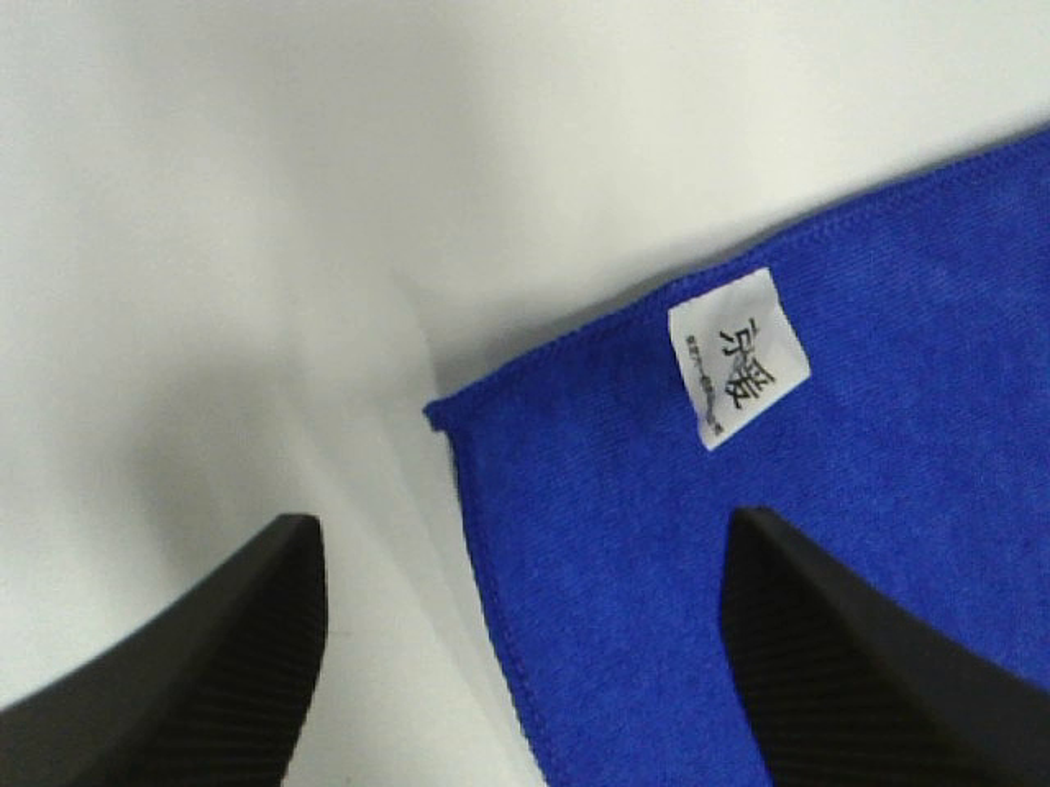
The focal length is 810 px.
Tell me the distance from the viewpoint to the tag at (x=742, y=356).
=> I'd estimate 6.9 in.
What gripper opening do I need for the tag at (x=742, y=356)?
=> 1.0 in wide.
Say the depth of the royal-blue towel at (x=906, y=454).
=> 7.5 in from the camera.
